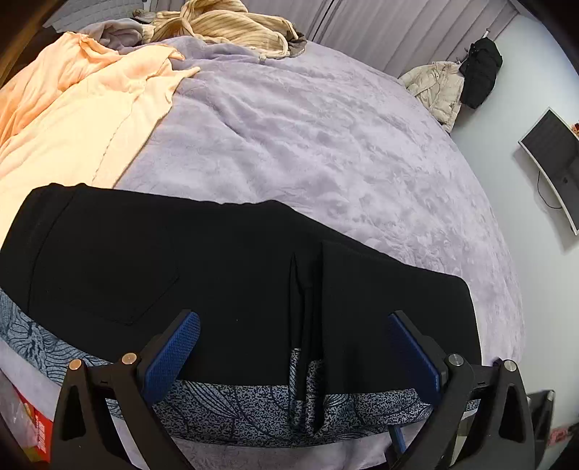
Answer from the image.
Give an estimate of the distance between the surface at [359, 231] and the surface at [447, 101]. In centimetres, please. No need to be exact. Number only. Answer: 189
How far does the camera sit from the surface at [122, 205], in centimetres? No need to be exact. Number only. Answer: 16
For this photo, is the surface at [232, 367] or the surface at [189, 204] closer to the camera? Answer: surface at [232, 367]
